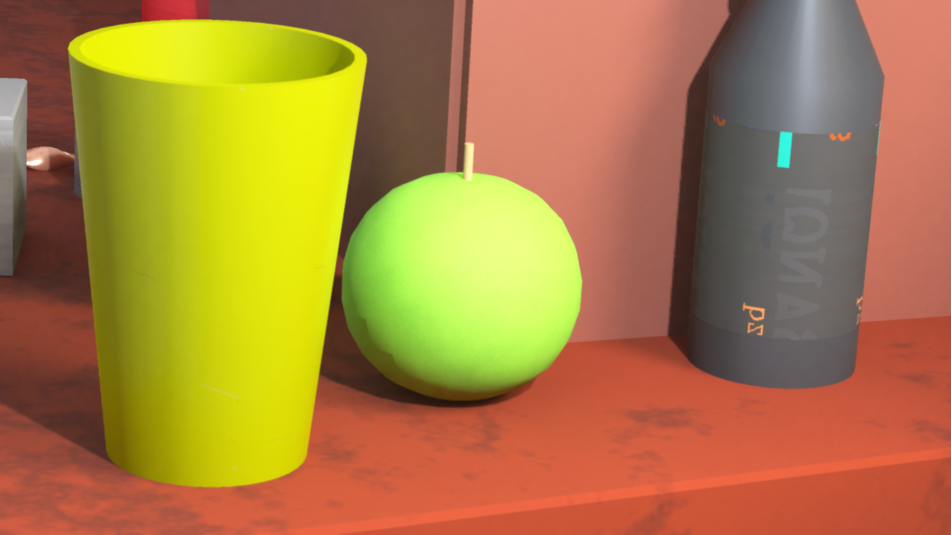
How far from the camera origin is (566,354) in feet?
2.70

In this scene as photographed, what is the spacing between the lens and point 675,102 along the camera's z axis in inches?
32.36

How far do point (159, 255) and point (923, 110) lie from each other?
0.920ft

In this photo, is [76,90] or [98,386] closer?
[76,90]

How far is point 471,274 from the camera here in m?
0.74

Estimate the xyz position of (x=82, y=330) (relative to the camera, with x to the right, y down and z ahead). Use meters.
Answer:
(-0.117, 0.019, 0.819)

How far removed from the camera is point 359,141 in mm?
880

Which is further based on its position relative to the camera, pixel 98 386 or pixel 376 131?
pixel 376 131

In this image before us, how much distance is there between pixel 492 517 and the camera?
2.309ft

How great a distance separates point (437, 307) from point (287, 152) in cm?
8.7

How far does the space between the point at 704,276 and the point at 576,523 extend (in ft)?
0.39

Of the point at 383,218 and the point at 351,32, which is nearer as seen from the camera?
the point at 383,218

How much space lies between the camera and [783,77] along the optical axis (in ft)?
2.55

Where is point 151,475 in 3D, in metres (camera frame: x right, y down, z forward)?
(-0.083, 0.053, 0.708)

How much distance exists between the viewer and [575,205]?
2.691ft

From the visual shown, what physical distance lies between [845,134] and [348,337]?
0.526ft

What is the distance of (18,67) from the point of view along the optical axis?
1.13 m

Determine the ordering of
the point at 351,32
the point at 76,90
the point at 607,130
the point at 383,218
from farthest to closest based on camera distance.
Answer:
the point at 351,32 → the point at 607,130 → the point at 383,218 → the point at 76,90

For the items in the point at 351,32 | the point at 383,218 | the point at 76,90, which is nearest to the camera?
the point at 76,90

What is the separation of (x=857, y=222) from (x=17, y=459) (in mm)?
251

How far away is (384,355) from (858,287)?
147mm

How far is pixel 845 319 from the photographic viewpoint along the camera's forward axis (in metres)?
0.81

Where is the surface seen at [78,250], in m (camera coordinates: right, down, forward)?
(-0.129, -0.005, 0.895)
